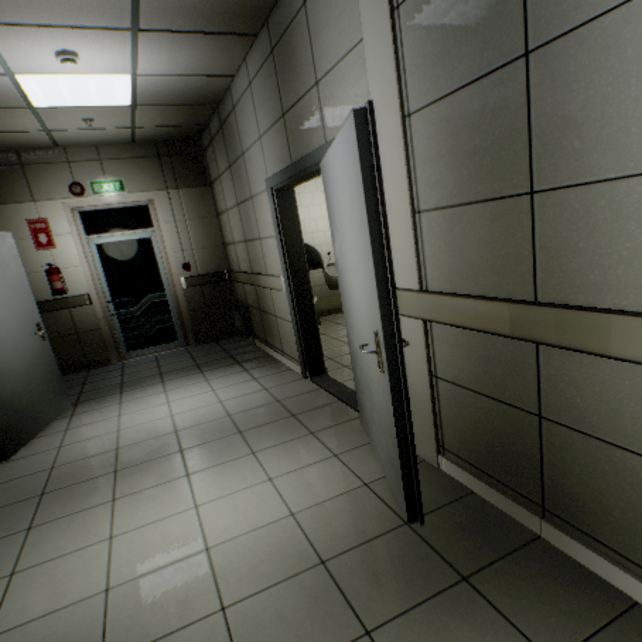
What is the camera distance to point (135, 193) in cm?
772

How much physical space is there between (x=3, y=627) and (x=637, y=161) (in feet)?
10.8

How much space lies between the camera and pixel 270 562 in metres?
2.28

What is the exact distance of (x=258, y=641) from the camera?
1818mm

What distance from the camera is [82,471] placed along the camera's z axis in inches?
151

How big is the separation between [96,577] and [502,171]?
2.86 meters

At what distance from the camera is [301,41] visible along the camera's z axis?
3.49m

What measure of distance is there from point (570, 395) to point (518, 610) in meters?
0.91

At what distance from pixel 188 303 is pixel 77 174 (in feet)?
7.96

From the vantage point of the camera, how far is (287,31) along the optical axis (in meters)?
3.69

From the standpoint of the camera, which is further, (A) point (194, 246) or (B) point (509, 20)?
(A) point (194, 246)

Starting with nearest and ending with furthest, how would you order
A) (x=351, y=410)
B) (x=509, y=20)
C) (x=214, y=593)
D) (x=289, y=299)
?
(x=509, y=20) < (x=214, y=593) < (x=351, y=410) < (x=289, y=299)

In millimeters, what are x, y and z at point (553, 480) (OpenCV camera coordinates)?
(1082, 741, 1939)

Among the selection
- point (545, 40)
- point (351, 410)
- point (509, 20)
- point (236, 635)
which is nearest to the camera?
point (545, 40)

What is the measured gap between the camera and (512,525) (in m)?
2.17

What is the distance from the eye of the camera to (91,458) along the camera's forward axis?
4.07 m

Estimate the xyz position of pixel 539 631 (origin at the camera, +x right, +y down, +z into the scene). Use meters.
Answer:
(0.85, 1.20, 1.57)

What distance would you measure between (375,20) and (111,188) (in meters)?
6.16

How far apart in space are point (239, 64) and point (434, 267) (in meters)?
3.55

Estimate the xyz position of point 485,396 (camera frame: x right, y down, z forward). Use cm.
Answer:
(88, 41, 229)

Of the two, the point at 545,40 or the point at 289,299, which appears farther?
the point at 289,299

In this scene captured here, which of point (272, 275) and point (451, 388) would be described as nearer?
point (451, 388)

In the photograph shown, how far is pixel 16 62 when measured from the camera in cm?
431
